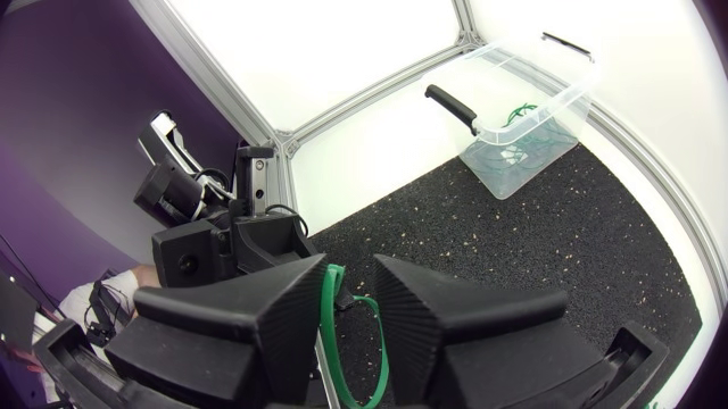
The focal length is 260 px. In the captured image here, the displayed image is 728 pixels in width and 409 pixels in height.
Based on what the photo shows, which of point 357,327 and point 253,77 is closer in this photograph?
point 357,327

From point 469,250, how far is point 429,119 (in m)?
0.345

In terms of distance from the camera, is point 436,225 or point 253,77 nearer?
point 436,225

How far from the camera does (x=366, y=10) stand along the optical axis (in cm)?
57.9

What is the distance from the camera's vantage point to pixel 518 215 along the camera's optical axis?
350 millimetres

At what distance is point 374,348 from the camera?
331mm

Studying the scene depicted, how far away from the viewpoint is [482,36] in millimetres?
628

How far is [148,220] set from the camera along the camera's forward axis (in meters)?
1.242

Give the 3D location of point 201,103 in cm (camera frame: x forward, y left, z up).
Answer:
(206.7, 144.6, 84.0)

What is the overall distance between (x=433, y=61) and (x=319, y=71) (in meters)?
0.349

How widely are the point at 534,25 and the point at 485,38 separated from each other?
9.15 inches

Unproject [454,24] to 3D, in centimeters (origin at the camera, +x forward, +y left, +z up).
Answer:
(64.9, -32.0, 53.1)

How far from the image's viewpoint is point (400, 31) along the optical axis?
25.24 inches

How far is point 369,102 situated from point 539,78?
482 mm

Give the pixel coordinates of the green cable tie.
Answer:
(328, 307)

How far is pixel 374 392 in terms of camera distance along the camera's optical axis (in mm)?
265

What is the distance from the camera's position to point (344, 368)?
328 millimetres

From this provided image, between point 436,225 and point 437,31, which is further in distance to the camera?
point 437,31
